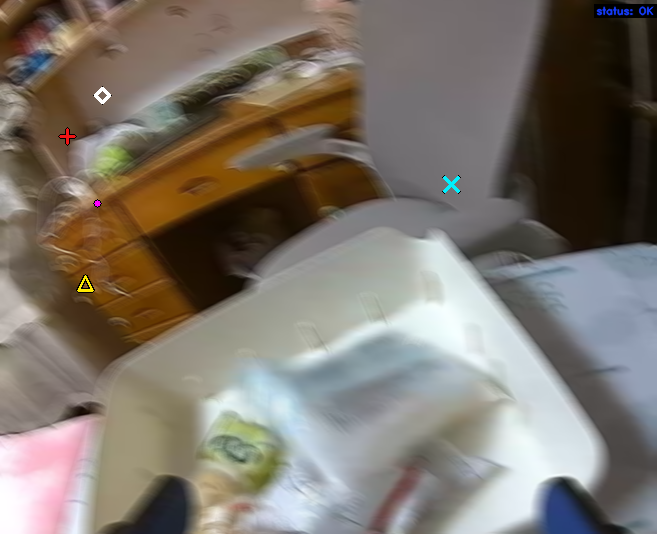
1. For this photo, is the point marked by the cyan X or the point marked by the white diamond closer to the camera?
The point marked by the cyan X
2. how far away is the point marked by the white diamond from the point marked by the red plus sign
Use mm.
Approximately 202 mm
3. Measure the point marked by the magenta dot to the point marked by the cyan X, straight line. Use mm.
Approximately 931 mm
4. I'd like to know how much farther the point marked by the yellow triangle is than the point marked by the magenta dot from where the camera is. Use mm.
Approximately 167 mm
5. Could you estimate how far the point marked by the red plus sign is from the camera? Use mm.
Approximately 1292 mm
